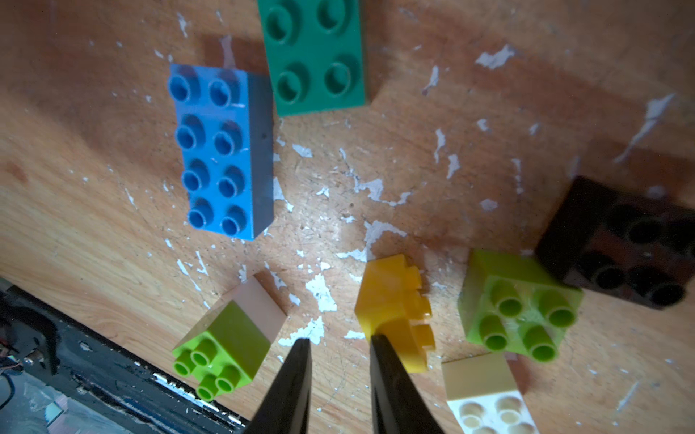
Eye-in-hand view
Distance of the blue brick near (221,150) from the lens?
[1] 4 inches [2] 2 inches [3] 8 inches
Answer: [1] 4 inches
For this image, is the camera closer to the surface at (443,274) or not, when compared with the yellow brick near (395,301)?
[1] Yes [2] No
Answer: [2] No
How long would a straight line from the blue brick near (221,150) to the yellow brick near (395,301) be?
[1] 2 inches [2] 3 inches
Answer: [2] 3 inches
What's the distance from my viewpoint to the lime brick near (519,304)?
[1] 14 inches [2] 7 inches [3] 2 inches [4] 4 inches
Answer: [4] 4 inches
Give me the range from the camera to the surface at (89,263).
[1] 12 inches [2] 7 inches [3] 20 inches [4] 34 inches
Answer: [2] 7 inches
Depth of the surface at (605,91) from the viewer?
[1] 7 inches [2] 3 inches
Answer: [2] 3 inches
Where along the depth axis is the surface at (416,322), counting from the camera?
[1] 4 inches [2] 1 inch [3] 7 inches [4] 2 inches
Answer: [1] 4 inches
